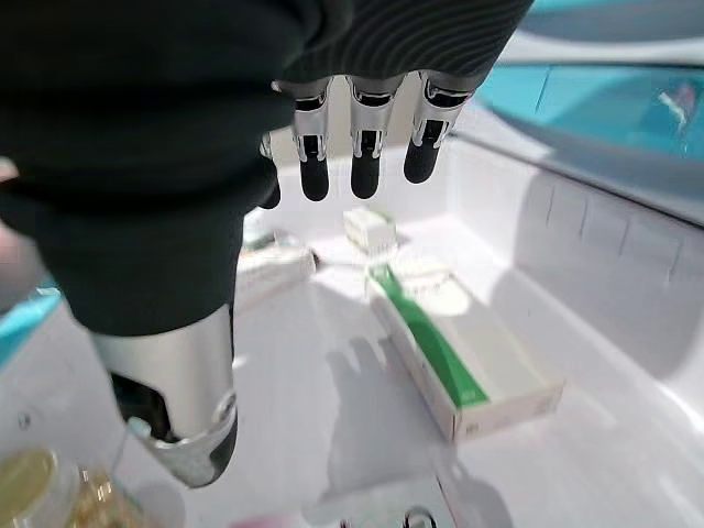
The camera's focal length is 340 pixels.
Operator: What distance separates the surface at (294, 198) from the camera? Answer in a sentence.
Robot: The depth of the surface at (294, 198) is 45.5 cm.
